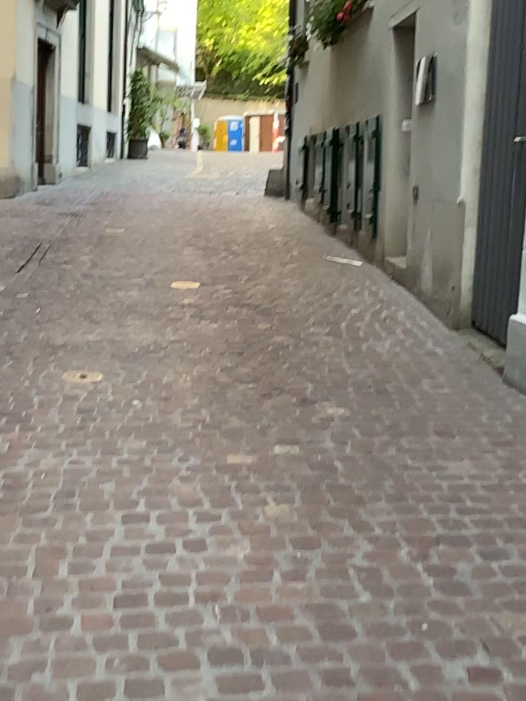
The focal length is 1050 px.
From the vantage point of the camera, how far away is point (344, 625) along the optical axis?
2672 mm

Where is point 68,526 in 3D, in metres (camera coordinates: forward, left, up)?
(3.25, 0.60, -0.54)

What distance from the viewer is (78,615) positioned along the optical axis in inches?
106

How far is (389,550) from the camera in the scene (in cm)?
312

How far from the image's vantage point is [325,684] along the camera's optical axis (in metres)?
2.40

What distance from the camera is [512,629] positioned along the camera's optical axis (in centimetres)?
268

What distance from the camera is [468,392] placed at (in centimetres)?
488

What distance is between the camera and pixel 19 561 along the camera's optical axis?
3.00 metres

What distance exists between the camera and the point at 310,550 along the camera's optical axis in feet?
10.2

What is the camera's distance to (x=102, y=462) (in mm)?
3833
